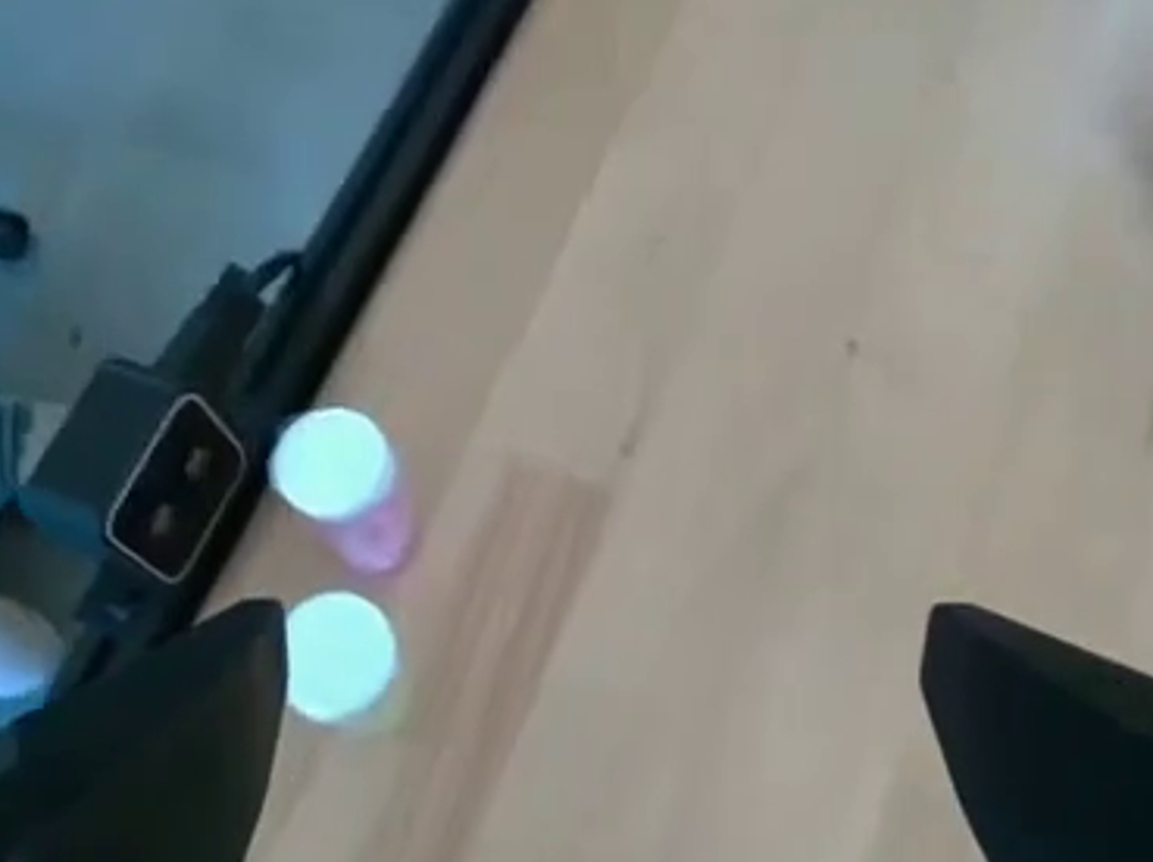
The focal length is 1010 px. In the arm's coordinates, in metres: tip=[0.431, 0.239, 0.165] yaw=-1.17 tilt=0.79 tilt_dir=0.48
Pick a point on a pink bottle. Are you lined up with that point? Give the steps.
Pink bottle: at (339, 470)
Spot straight below the gripper: (605, 823)
Gap right in the image ≈ -0.059 m
Gap up in the image ≈ 0.072 m
Image right, in the arm's axes = (cos(yaw), sin(yaw)) = (cos(-1.17), sin(-1.17)) = (0.390, -0.921)
Image up, in the arm's axes = (-sin(yaw), cos(yaw)) = (0.921, 0.390)
Move = gap right · image right + gap up · image up = -0.059 · (0.390, -0.921) + 0.072 · (0.921, 0.390) = (0.043, 0.082) m
Goal = tip + move = (0.431, 0.239) + (0.043, 0.082) = (0.474, 0.321) m
Distance to move = √(0.043² + 0.082²) = 0.093 m
Lined up (within 0.02 m)? 0.093 ≥ 0.02, so no
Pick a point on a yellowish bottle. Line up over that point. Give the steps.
Yellowish bottle: at (339, 660)
Spot straight below the gripper: (605, 823)
Gap right in the image ≈ -0.056 m
Gap up in the image ≈ 0.027 m
Image right, in the arm's axes = (cos(yaw), sin(yaw)) = (cos(-1.17), sin(-1.17)) = (0.390, -0.921)
Image up, in the arm's axes = (-sin(yaw), cos(yaw)) = (0.921, 0.390)
Move = gap right · image right + gap up · image up = -0.056 · (0.390, -0.921) + 0.027 · (0.921, 0.390) = (0.003, 0.062) m
Goal = tip + move = (0.431, 0.239) + (0.003, 0.062) = (0.434, 0.301) m
Distance to move = √(0.003² + 0.062²) = 0.062 m
Already lined up (within 0.02 m)? 0.062 ≥ 0.02, so no
